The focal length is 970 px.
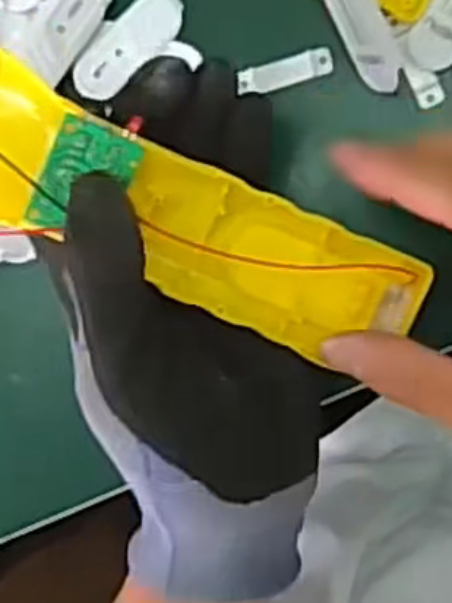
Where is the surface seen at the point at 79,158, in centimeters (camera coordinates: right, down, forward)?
(-4.3, -4.2, 29.0)

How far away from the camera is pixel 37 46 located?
14.33 inches

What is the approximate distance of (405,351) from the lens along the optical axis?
28.4 centimetres

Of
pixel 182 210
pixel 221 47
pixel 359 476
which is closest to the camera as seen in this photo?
pixel 182 210

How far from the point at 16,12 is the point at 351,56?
12.5cm

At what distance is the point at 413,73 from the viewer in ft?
1.152

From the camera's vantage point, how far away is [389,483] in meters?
0.485

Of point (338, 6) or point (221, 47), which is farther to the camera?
point (221, 47)

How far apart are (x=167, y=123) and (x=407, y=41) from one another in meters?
0.101

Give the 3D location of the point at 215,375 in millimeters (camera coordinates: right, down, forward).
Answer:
(-3, 22, 289)

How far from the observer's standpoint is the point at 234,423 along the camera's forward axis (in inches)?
11.51

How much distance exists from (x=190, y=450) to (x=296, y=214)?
81 millimetres

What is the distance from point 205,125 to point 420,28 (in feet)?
0.303

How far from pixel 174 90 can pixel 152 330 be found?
7.8cm

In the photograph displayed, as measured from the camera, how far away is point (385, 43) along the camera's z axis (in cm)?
33.3

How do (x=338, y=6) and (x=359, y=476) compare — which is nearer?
(x=338, y=6)

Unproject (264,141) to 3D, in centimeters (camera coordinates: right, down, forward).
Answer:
(1.3, -5.4, 32.5)

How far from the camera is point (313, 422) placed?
31.9cm

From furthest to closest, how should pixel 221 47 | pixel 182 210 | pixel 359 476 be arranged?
pixel 359 476 → pixel 221 47 → pixel 182 210

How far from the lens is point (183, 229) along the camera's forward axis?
305 millimetres

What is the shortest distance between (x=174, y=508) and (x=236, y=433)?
2.9 cm

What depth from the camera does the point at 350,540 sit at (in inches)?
18.13

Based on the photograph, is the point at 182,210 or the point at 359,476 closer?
the point at 182,210
